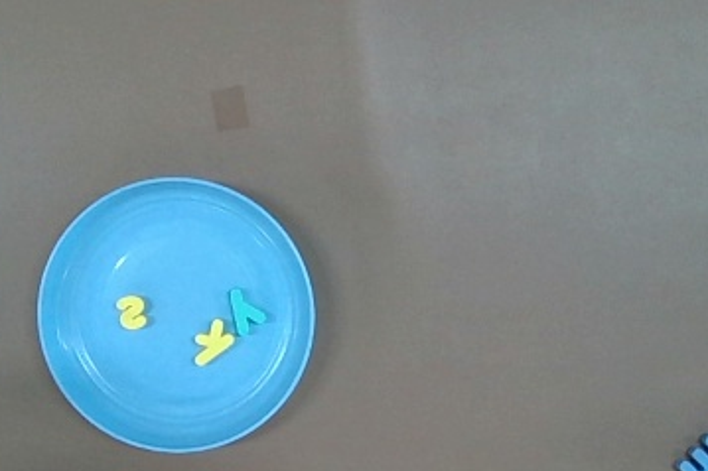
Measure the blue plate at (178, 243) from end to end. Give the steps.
Physical size ≈ 19.7 cm
Edges: (38, 315), (314, 315)
Size in the image = 314 − 38 = 276 px
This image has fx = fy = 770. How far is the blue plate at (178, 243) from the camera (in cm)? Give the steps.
Depth = focal length × physical size ÷ size in the image = 770 × 19.7 ÷ 276 = 55.0 cm
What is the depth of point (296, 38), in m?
0.550
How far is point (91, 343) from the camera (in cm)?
56.1
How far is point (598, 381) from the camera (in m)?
0.572
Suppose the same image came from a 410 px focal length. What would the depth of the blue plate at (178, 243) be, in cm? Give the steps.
Depth = focal length × physical size ÷ size in the image = 410 × 19.7 ÷ 276 = 29.3 cm
